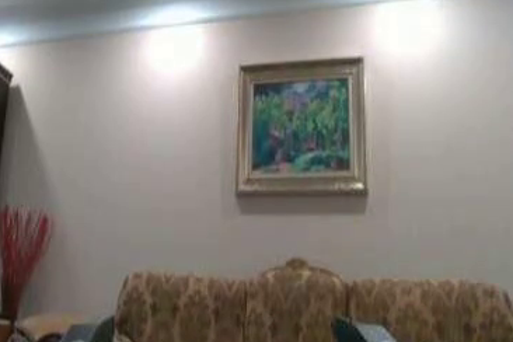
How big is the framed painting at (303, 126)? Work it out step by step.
Real size: about 74.7 cm
Edges: (238, 126), (363, 126)
Size in the image = 363 - 238 = 125 px
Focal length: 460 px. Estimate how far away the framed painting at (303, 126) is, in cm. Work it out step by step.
Depth = focal length * real size / size in the image = 460 * 74.7 / 125 = 274.9 cm
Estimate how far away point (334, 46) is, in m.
2.829
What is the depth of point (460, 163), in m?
2.501
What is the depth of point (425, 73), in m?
2.650
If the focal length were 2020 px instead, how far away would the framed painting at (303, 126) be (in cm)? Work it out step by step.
Depth = focal length * real size / size in the image = 2020 * 74.7 / 125 = 1207.2 cm
